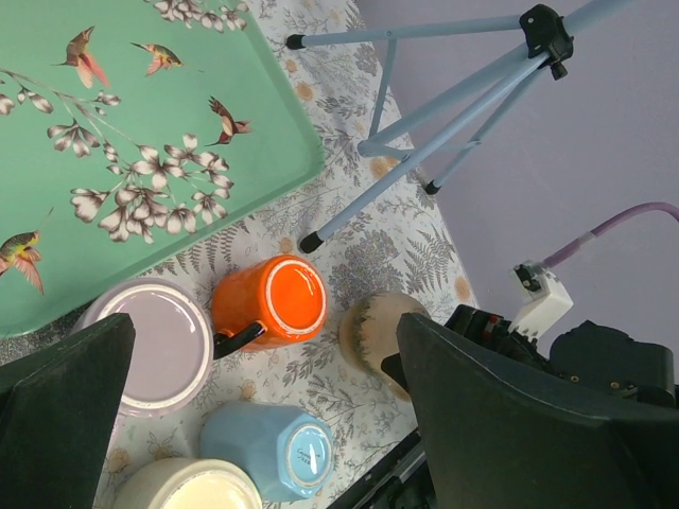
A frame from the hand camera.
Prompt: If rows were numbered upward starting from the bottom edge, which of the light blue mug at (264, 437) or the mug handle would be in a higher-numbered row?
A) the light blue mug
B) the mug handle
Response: B

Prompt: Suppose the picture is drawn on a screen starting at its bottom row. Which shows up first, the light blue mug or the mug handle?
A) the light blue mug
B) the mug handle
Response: A

